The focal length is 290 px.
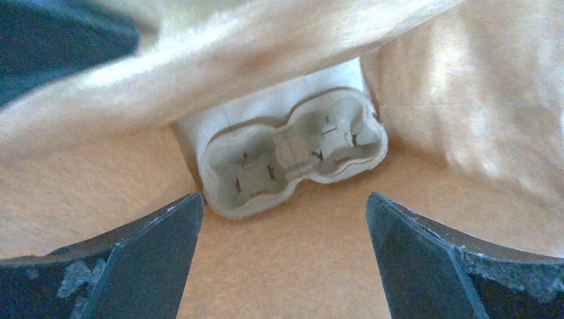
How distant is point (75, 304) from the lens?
0.200ft

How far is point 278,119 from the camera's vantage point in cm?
37.1

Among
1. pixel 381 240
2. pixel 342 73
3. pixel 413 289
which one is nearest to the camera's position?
pixel 413 289

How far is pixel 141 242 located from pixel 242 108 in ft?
0.964

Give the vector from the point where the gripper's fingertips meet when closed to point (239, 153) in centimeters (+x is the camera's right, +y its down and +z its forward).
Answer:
(-5.8, -3.0, 22.5)

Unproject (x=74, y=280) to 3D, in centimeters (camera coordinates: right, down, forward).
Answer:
(-4.5, 2.5, 6.1)

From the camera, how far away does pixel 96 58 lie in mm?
80

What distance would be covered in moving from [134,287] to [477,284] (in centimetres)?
9.0

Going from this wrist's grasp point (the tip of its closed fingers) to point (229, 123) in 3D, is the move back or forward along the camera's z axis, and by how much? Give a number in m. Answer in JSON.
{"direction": "forward", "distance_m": 0.219}

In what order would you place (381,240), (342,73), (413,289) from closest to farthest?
(413,289), (381,240), (342,73)

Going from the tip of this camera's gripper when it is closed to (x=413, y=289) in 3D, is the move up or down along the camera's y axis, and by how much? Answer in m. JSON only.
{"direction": "down", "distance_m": 0.024}

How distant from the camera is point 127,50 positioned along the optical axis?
0.278 feet

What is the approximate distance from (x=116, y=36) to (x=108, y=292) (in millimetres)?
67

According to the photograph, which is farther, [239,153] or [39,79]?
[239,153]

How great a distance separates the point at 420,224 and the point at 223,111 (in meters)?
0.308

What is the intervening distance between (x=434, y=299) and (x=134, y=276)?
0.087 m

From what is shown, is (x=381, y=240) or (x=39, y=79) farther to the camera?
(x=381, y=240)

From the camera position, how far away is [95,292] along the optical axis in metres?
0.067

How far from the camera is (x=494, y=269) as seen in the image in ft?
0.189

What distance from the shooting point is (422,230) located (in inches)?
3.56

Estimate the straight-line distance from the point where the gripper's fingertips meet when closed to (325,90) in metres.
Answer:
0.250

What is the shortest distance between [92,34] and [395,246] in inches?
4.59

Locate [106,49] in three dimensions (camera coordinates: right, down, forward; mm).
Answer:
(-50, -32, 79)

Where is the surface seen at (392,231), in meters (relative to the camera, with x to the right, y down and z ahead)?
(0.042, 0.027, 0.112)

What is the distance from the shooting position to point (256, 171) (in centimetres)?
37.3

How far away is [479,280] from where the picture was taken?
0.062 meters
